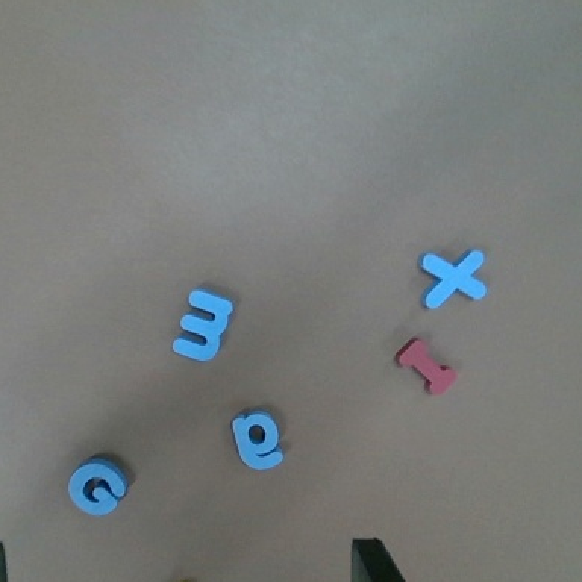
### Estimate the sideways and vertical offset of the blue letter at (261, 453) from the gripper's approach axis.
Move the gripper 37 mm to the right and 26 mm down.

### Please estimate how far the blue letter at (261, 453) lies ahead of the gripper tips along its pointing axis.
The blue letter at (261, 453): 165 mm.

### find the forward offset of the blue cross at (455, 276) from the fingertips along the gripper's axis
149 mm or so.

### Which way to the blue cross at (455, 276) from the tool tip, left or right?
For the blue cross at (455, 276), it's right.

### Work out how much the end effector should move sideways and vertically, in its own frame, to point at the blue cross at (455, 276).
Aligning the claw with the blue cross at (455, 276) in the tool frame takes 136 mm to the right and 74 mm up.

